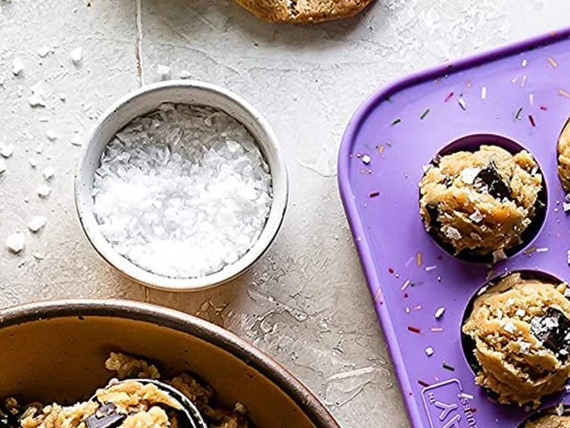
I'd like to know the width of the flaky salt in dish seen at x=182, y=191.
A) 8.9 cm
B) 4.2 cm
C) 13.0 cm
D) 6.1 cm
D
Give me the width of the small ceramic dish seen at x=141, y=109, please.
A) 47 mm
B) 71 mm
B
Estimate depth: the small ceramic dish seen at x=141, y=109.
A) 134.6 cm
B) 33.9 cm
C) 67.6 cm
C
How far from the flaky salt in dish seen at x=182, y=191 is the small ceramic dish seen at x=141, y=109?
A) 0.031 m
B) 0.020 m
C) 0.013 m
A
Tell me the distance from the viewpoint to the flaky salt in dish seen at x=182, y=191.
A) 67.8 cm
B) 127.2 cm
A
